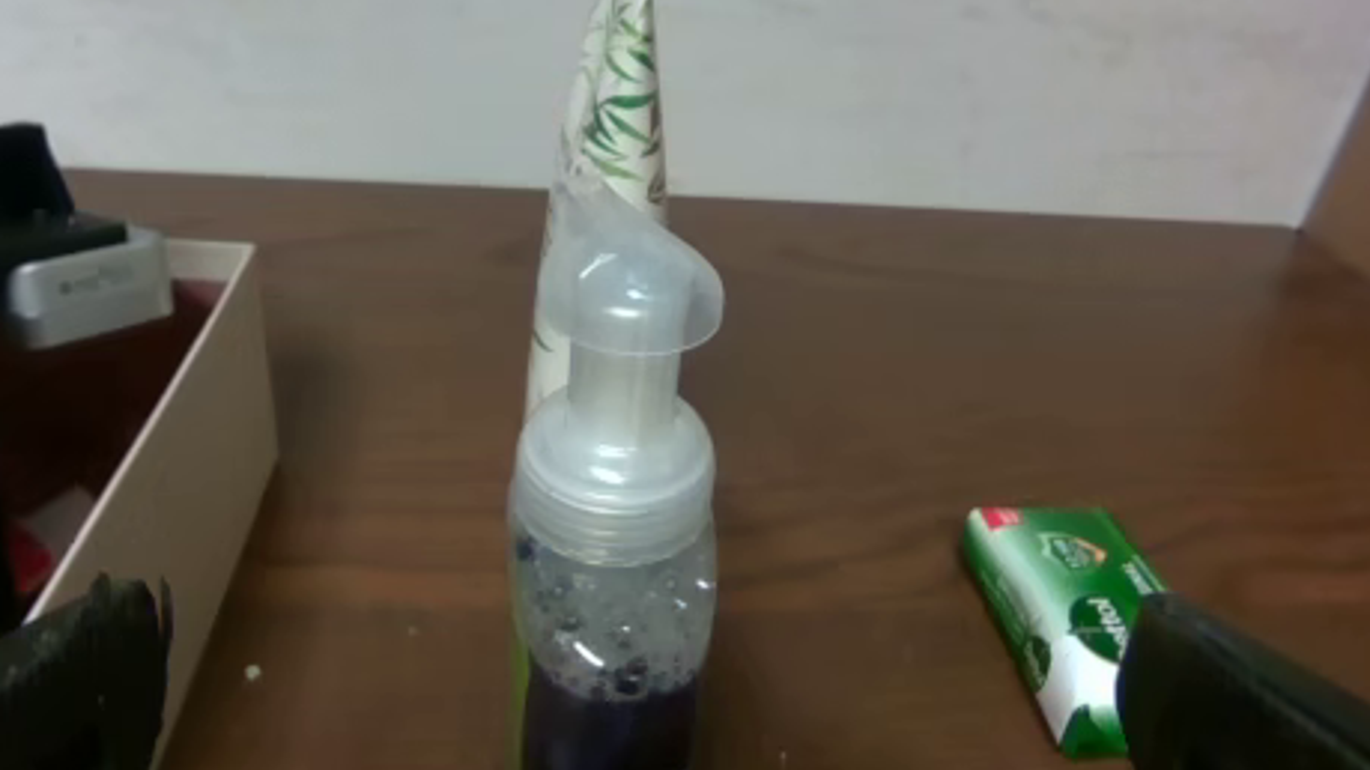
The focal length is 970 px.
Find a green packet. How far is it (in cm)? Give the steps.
Location: (1061, 571)
Edge pixels: (1012, 649), (1157, 579)
Span in pixels = sqrt((1157 - 1012)^2 + (649 - 579)^2) = 161 px
Physical span ≈ 5.4 cm
Distance from the camera = focal length * physical span / span in pixels = 970 * 5.4 / 161 = 32.5 cm
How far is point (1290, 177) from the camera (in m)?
0.646
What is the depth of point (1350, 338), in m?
0.538
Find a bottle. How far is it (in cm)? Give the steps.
Location: (610, 493)
Edge pixels: (511, 515), (711, 519)
Span in pixels = sqrt((711 - 511)^2 + (519 - 515)^2) = 200 px
Physical span ≈ 4.1 cm
Distance from the camera = focal length * physical span / span in pixels = 970 * 4.1 / 200 = 19.9 cm
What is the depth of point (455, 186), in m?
0.610
